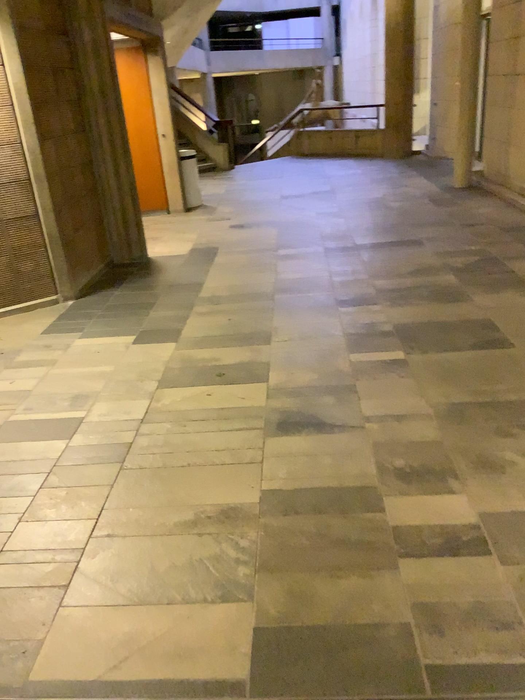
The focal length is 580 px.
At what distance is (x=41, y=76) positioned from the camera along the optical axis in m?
4.23

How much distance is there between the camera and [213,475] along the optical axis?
92.7 inches

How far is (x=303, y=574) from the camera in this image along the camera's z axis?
72.3 inches

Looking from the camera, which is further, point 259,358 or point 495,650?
point 259,358

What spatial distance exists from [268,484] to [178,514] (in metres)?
0.37

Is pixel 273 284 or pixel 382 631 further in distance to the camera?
pixel 273 284

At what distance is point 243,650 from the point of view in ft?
5.24

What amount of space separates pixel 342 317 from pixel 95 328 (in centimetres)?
168

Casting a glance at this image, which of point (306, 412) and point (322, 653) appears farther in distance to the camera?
point (306, 412)

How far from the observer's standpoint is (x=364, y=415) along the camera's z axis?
2.68m

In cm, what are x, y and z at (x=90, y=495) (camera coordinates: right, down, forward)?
(-67, 60, 229)

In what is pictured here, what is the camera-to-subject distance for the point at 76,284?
4.73 metres

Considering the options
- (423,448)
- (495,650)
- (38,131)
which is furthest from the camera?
(38,131)

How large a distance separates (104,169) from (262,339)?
7.91 ft

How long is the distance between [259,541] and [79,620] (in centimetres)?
61

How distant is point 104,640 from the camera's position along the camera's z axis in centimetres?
166

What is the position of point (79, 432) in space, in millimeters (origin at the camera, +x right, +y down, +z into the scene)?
(-859, 423, 2746)

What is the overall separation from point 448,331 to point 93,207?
314 centimetres

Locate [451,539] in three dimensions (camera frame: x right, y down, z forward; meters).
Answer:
(0.63, 0.65, 1.92)

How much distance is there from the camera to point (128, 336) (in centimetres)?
382

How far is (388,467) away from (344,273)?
258 cm

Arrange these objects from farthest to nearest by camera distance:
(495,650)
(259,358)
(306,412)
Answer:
(259,358), (306,412), (495,650)

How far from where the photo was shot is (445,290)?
4.14m
